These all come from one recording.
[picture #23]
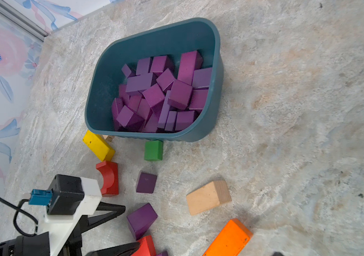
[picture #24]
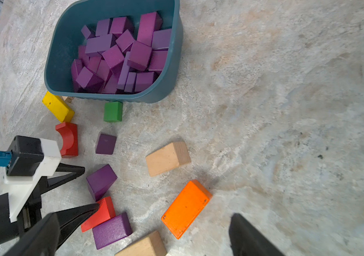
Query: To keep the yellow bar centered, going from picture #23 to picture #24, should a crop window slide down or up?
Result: up
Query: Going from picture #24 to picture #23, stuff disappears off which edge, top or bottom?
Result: bottom
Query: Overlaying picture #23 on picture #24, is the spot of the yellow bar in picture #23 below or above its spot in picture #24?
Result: below
